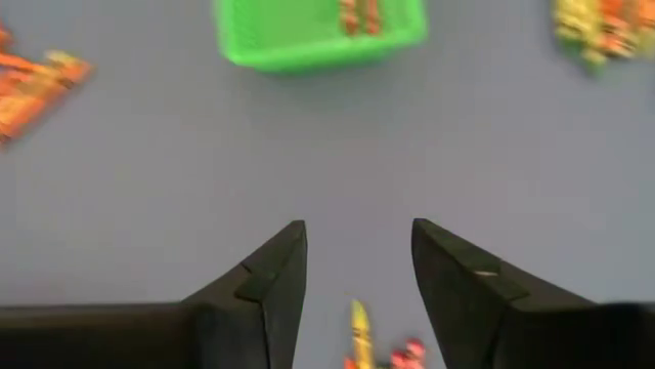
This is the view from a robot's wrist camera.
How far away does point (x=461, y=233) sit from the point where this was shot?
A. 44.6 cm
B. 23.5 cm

B.

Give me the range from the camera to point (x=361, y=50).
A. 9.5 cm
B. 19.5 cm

B.

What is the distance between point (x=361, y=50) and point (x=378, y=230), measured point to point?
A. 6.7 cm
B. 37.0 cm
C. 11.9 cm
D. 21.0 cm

C.

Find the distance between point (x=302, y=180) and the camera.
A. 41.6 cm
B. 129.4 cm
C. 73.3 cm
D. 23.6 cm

D.

